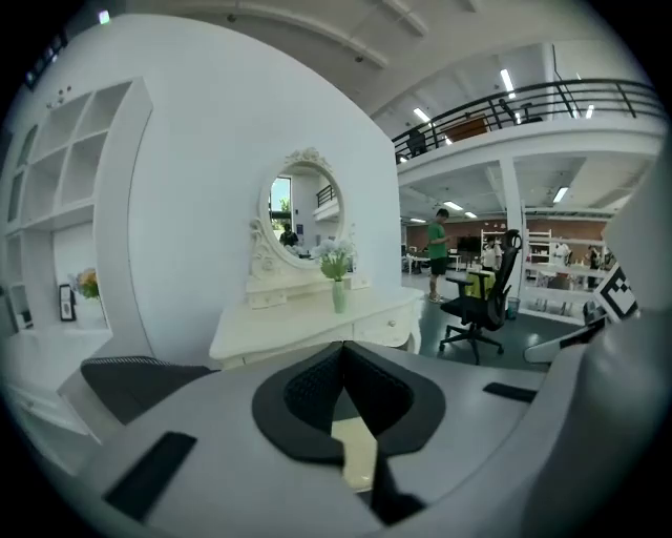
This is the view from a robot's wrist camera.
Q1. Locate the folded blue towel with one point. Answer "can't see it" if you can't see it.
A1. can't see it

